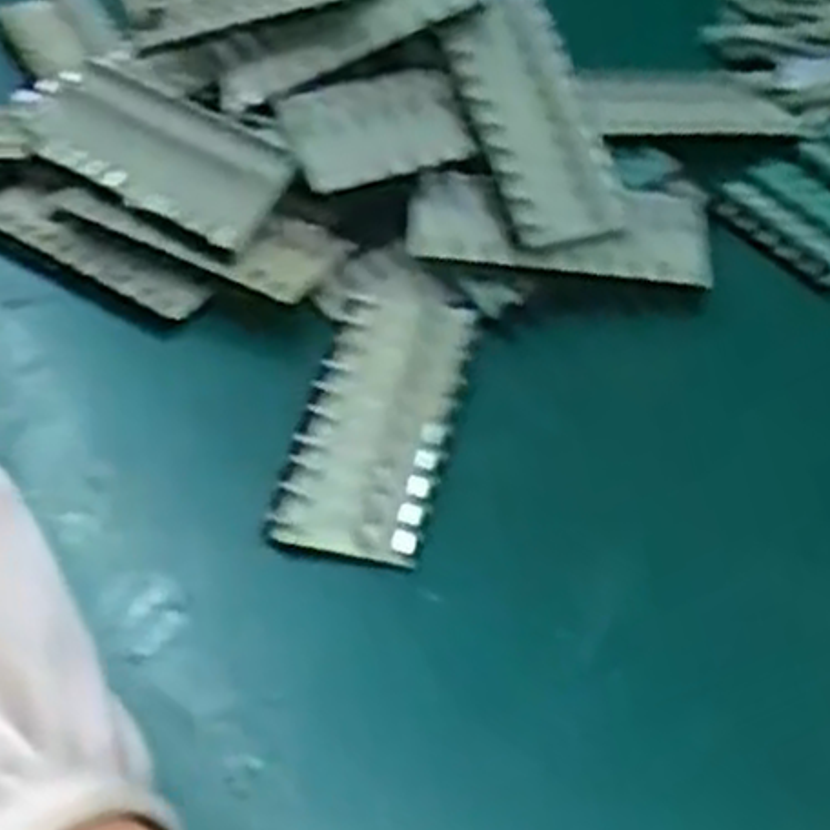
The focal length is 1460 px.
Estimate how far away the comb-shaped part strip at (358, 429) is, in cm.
36.7
